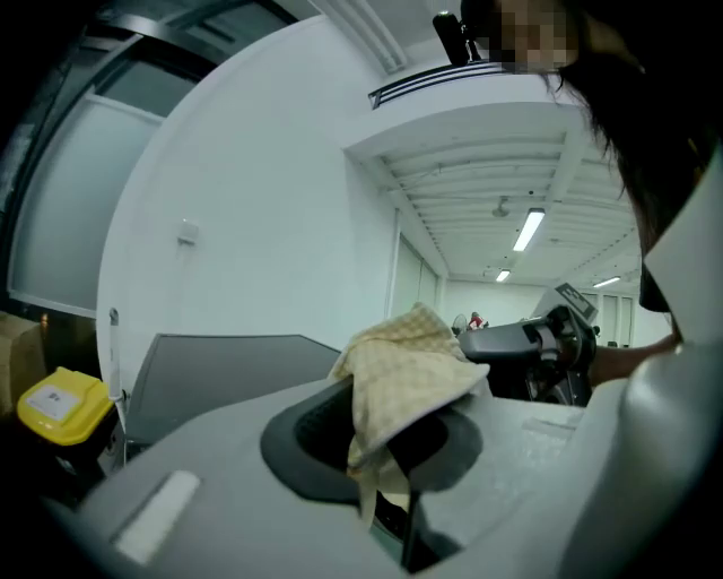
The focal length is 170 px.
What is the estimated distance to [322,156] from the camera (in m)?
1.080

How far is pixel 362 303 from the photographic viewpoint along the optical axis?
64.81 inches

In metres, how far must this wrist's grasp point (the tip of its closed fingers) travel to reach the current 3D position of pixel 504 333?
0.114

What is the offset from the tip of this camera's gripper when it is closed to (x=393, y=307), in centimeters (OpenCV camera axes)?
(44.2, 15.9, 241.8)

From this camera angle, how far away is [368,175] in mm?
1571

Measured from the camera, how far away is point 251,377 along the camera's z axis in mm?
311

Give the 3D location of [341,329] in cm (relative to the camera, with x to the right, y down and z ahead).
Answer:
(-18.9, 31.5, 143.4)

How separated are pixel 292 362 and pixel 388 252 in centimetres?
179.2

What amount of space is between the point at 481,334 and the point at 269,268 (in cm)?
100.8

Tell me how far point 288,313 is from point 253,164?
2.971 feet

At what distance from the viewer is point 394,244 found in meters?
2.108

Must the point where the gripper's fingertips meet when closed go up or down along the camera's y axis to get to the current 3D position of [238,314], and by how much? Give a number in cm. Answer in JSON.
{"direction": "down", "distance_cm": 6.1}

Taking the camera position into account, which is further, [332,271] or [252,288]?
[332,271]

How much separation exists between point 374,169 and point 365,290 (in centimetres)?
125.9

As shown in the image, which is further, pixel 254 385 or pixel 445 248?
pixel 445 248

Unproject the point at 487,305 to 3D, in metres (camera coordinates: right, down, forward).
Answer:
(3.704, 0.388, 4.450)

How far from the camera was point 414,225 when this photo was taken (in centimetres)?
251.2

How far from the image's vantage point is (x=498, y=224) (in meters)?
2.176

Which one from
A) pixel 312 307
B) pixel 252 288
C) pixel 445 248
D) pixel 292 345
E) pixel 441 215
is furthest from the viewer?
pixel 445 248

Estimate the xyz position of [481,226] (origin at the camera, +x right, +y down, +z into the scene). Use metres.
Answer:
(1.959, -1.101, 2.397)

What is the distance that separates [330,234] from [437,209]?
188.1cm

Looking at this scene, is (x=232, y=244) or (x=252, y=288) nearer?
(x=232, y=244)

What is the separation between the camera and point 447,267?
485.2cm

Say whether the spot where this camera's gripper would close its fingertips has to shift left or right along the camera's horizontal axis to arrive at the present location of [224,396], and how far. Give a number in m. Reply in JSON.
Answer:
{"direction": "left", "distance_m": 0.250}

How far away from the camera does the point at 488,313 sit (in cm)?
436.4

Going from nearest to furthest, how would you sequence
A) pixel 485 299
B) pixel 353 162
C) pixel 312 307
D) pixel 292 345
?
pixel 292 345, pixel 312 307, pixel 353 162, pixel 485 299

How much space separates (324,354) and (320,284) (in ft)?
2.370
